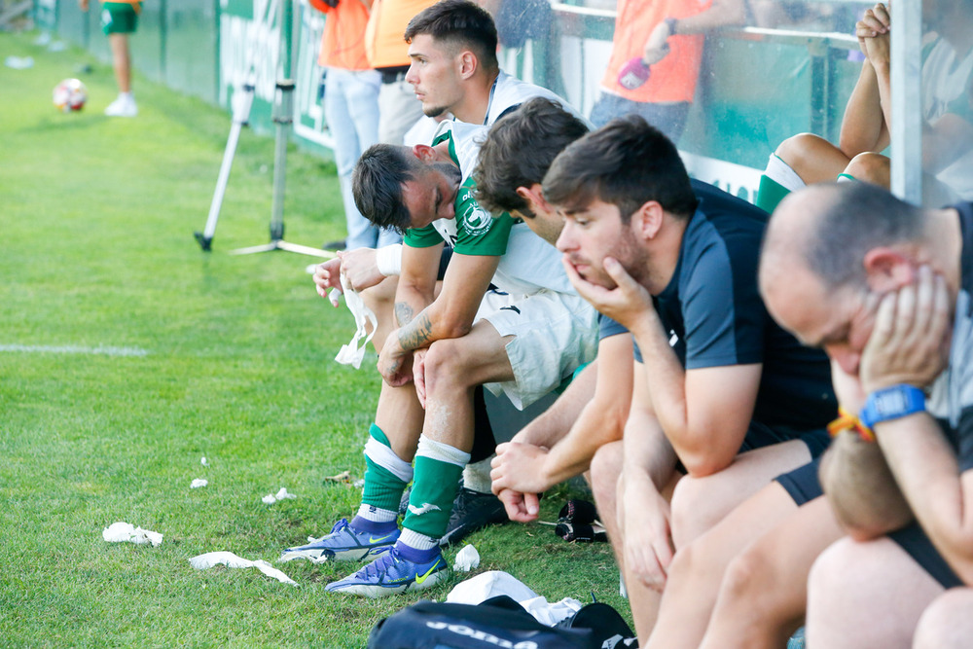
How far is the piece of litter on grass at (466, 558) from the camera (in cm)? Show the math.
Endpoints: (466, 544), (466, 572)
Real size ≈ 8.5 cm
Apparent size = 572 - 544 = 28 px
Focal length ≈ 2070 px
Depth = focal length × real size / apparent size = 2070 × 8.5 / 28 = 628.4 cm
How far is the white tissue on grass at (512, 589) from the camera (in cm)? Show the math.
Endpoints: (458, 584), (577, 611)
Real size ≈ 32.1 cm
Apparent size = √((577 - 458)² + (611 - 584)²) = 122 px
Depth = focal length × real size / apparent size = 2070 × 32.1 / 122 = 544.6 cm
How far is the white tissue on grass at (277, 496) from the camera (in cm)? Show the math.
Endpoints: (263, 502), (295, 494)
Real size ≈ 11.6 cm
Apparent size = √((295 - 263)² + (502 - 494)²) = 33 px
Depth = focal length × real size / apparent size = 2070 × 11.6 / 33 = 727.6 cm
